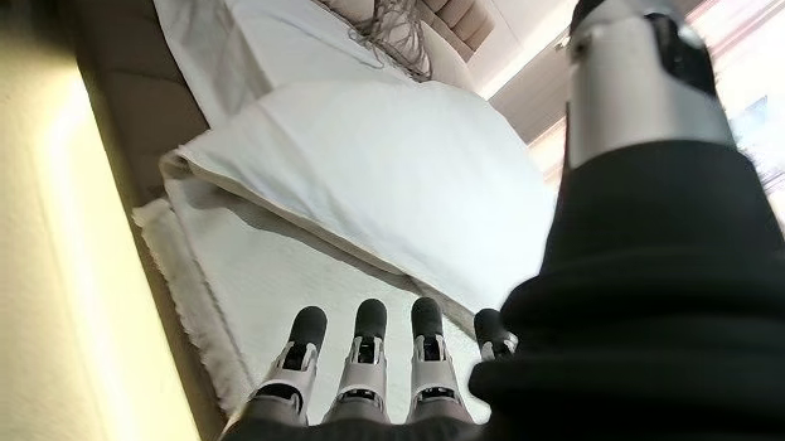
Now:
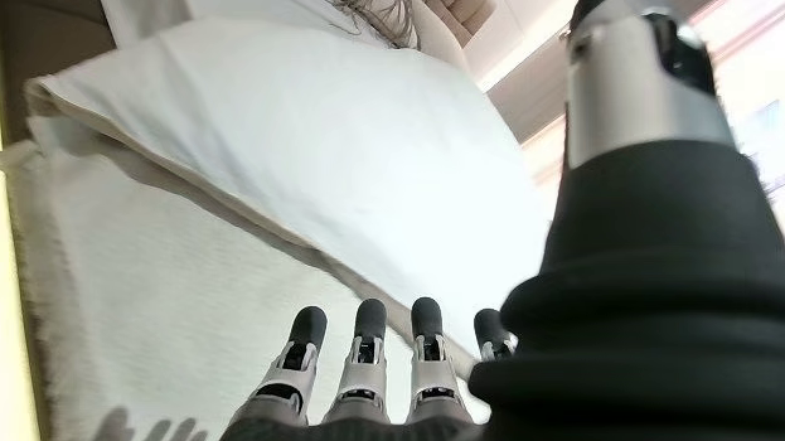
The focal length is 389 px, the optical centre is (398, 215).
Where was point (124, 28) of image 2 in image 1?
[201, 87]
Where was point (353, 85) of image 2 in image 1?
[407, 127]
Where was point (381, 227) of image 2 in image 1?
[456, 253]
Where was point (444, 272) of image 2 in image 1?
[507, 287]
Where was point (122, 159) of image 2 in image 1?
[241, 210]
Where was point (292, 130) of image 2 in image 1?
[376, 176]
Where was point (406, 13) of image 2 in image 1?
[419, 41]
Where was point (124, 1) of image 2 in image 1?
[199, 64]
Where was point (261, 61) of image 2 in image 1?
[340, 118]
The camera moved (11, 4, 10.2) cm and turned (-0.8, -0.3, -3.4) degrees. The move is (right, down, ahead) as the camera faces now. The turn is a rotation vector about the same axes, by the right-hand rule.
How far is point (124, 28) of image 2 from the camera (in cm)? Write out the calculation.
In image 1: (201, 87)
Lens distortion: small
With the camera's turn undone = (201, 87) rotated by (0.8, 0.3, 3.4) degrees = (211, 70)
Parallax in x = 211 - 124 = 87 px
Pixels from centre = 211 - 398 = -187 px
Depth = (focal length · move right - pixels from centre · move ahead) / parallax = (389 · 11 - (-187) · 10.2) / 87 = (4279 - (-1907.4)) / 87 = 6186.4 / 87 = 71.1 cm
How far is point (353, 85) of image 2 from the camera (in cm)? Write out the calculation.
In image 1: (407, 127)
Lens distortion: small
With the camera's turn undone = (407, 127) rotated by (0.8, 0.3, 3.4) degrees = (414, 122)
Parallax in x = 414 - 353 = 61 px
Pixels from centre = 414 - 398 = 16 px
Depth = (focal length · move right - pixels from centre · move ahead) / parallax = (389 · 11 - 16 · 10.2) / 61 = (4279 - 163.2) / 61 = 4115.8 / 61 = 67.5 cm
